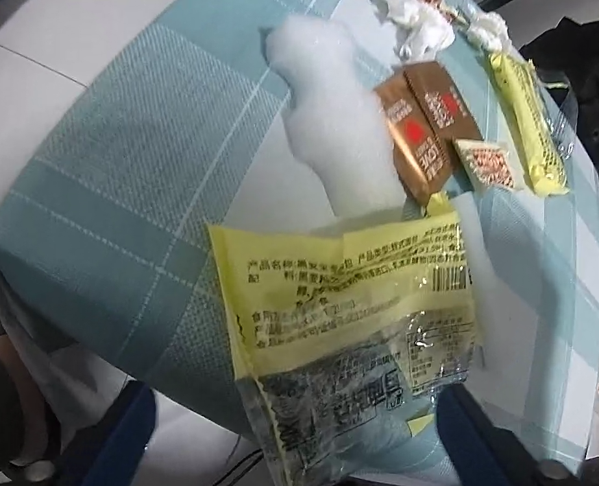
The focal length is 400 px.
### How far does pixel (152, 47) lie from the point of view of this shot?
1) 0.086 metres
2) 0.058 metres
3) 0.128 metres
3)

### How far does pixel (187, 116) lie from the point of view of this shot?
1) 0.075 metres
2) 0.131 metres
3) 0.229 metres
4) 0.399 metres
2)

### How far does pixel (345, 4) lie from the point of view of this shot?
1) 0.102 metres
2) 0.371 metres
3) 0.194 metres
3)

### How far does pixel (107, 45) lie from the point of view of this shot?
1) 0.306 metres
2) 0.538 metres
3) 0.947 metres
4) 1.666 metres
2)

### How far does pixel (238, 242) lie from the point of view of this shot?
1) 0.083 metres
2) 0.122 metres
2)

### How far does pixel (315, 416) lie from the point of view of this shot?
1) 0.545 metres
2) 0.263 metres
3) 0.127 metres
3)

